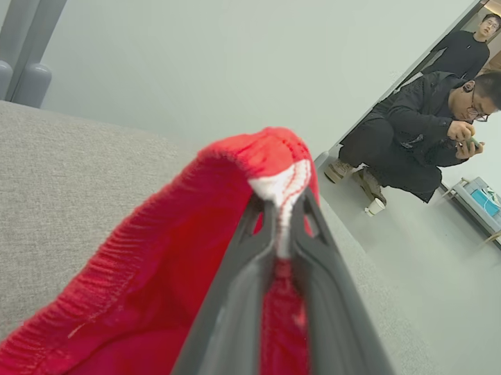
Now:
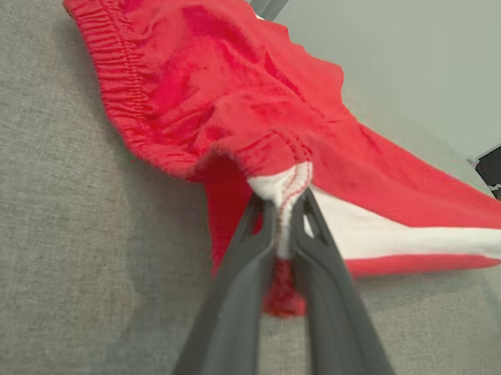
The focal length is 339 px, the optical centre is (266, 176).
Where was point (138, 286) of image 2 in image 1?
out of view
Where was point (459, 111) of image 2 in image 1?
[299, 112]
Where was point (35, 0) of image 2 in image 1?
out of view
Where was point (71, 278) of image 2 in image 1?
out of view
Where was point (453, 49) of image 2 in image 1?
[271, 55]
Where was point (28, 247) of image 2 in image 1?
out of view
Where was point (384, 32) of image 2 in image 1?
[191, 49]
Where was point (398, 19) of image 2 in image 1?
[201, 33]
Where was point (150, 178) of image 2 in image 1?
out of view
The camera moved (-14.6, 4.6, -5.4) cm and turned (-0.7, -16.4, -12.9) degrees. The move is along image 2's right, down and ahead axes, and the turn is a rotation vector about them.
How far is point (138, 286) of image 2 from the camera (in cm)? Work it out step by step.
Same point in image 1: out of view, so can't triangulate
Estimated depth ≈ 12.1 cm
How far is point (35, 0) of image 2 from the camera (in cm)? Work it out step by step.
Same point in image 1: out of view, so can't triangulate
Estimated depth ≈ 16.0 cm
